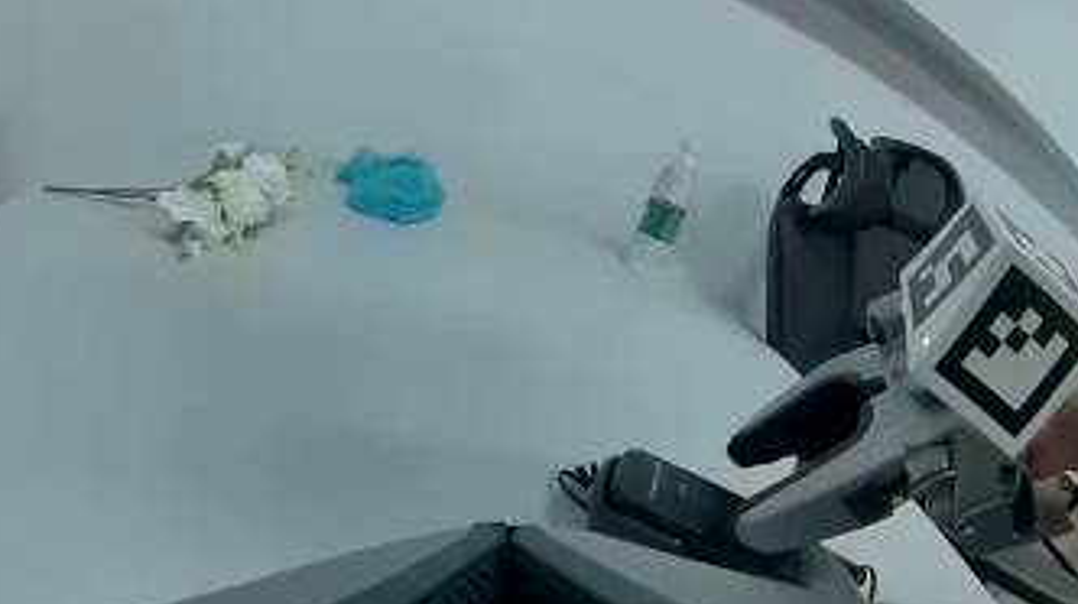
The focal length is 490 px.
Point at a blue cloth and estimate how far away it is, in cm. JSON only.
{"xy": [388, 183], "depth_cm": 71.8}
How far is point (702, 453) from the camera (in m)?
0.394
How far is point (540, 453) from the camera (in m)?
0.344
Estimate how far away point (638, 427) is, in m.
0.406
